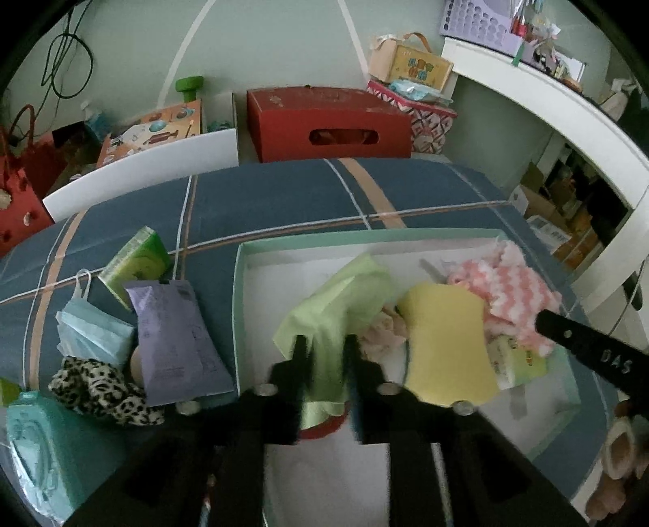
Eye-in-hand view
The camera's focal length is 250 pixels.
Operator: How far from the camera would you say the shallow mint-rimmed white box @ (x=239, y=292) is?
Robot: ~17.8 centimeters.
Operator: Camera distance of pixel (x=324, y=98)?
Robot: ~44.0 centimeters.
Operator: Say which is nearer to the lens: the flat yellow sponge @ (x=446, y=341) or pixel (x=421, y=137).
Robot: The flat yellow sponge @ (x=446, y=341).
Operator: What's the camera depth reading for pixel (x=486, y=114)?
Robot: ~72.1 centimeters.
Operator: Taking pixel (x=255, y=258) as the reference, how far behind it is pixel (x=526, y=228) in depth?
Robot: ~11.5 centimeters.
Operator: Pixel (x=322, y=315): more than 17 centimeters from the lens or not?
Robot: No.
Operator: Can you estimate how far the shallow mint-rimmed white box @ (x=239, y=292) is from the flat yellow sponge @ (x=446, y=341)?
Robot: ~15.4 centimeters.
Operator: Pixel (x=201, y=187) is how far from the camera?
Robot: ~28.4 centimeters.
